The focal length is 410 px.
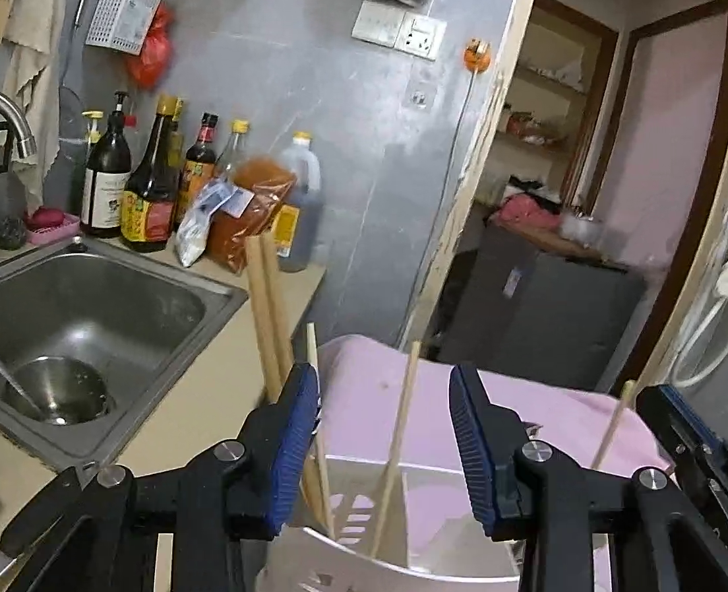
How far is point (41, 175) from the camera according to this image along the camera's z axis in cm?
47.1

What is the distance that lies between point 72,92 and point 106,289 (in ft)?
1.218

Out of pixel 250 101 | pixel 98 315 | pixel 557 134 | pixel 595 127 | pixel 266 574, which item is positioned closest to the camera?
pixel 266 574

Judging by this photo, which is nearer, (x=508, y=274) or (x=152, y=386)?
(x=152, y=386)

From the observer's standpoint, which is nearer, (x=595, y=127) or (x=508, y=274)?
(x=508, y=274)

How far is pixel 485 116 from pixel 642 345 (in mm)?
816

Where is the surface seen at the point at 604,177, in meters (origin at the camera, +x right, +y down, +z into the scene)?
(1.197, -0.578, 1.699)

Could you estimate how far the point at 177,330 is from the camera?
595 mm

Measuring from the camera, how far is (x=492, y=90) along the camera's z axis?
70.0cm

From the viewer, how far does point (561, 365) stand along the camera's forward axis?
1.307 metres

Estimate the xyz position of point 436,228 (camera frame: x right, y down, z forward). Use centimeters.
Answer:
(14.7, -13.6, 80.9)

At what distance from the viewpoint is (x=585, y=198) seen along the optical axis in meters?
1.822

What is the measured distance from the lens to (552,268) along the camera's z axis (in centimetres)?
117.9

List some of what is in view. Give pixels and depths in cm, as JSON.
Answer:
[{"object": "beige worktop", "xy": [193, 420], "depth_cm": 34.5}, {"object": "stainless sink", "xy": [68, 314], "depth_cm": 55.6}]

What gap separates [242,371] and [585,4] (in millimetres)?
2350

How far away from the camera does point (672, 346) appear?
33.98 inches

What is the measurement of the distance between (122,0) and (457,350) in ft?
5.263

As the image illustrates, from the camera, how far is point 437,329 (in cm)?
192.2
